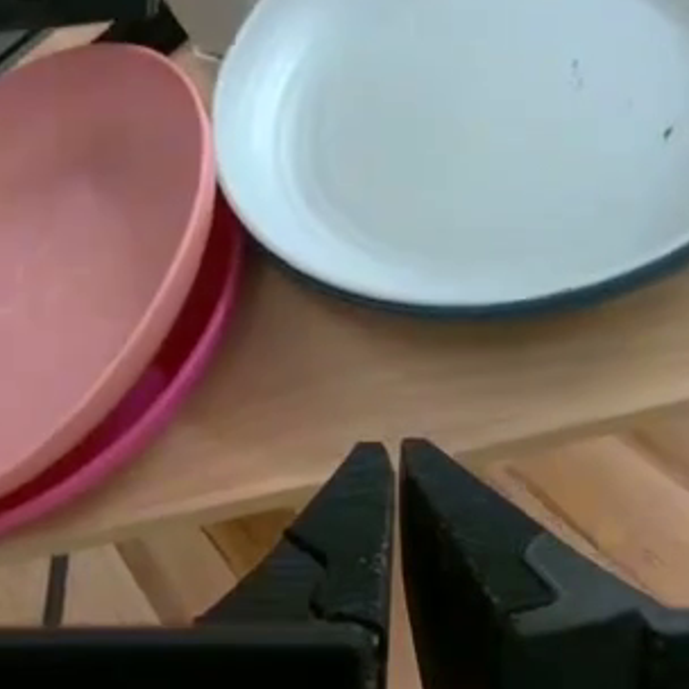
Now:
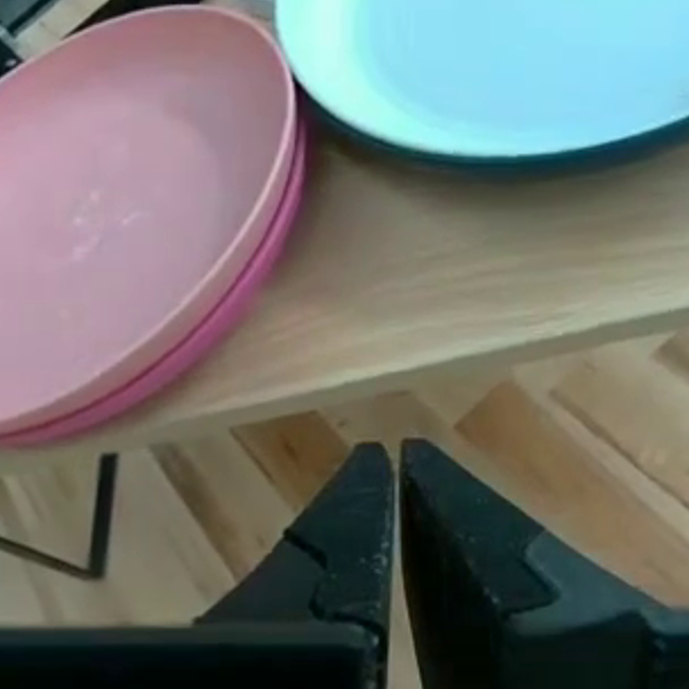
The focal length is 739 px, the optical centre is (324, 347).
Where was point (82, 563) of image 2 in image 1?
hidden
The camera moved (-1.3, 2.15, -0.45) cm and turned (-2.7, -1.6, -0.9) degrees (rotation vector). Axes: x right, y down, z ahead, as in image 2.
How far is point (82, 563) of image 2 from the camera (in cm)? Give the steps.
Match in image 1: hidden, so can't triangulate
Depth ~ 41.4 cm
